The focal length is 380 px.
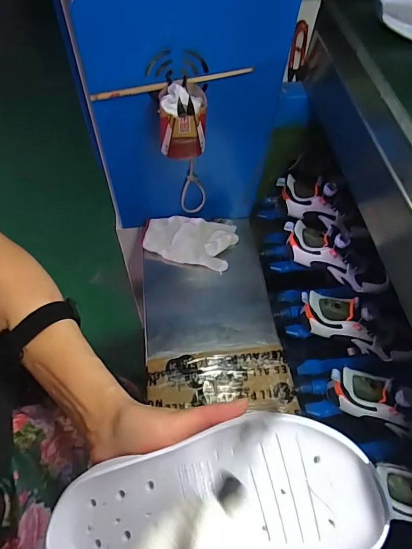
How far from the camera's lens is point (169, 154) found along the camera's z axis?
53.2 cm

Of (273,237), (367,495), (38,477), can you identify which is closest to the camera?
(367,495)

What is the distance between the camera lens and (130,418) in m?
0.303

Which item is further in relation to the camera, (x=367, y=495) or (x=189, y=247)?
(x=189, y=247)

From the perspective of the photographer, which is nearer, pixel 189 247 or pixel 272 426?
pixel 272 426

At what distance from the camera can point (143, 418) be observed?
0.300 m

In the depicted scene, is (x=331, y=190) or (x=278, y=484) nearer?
(x=278, y=484)

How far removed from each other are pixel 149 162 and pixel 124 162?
0.177ft

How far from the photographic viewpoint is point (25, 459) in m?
0.359

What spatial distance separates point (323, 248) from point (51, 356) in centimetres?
54.4

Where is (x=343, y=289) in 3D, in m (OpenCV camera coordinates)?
(0.276, 0.026, 0.778)

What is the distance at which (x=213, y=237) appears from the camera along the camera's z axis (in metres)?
0.750

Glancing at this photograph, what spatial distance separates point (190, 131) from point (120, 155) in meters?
0.263

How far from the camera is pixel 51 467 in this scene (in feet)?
1.228

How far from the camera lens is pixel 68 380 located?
0.330 m

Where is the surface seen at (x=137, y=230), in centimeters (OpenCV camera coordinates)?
(-15.1, -10.0, 80.6)

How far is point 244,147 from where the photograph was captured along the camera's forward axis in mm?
678

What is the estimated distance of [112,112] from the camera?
2.098 ft

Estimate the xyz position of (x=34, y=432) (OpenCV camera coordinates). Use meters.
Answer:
(-0.166, 0.150, 0.373)

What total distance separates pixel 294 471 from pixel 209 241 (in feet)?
1.724

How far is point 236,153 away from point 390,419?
0.513 m

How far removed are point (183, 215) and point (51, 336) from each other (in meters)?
0.465

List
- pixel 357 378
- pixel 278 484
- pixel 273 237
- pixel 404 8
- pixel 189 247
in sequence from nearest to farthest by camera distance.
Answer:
pixel 278 484, pixel 404 8, pixel 357 378, pixel 189 247, pixel 273 237
